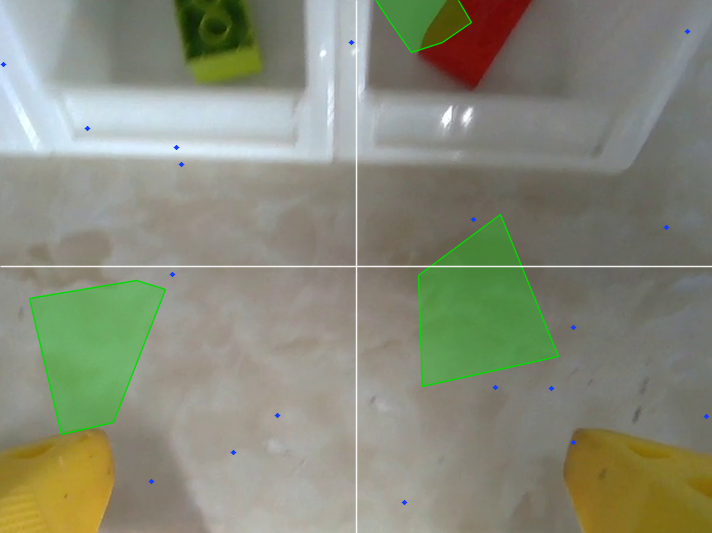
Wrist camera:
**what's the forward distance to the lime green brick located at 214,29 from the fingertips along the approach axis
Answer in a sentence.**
The along-axis distance from the fingertips to the lime green brick located at 214,29 works out to 16.2 cm.

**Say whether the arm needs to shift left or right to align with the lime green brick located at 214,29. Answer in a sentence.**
In the photo, the lime green brick located at 214,29 is found to the left of the gripper.

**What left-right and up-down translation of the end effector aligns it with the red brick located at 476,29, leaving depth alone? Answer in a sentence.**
The planar move that aligns the end effector with the red brick located at 476,29 is 5.9 cm to the right and 8.3 cm up.

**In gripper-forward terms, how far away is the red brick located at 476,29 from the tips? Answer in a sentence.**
Along the tool axis, the red brick located at 476,29 sits beyond the tool tip by 15.2 cm.

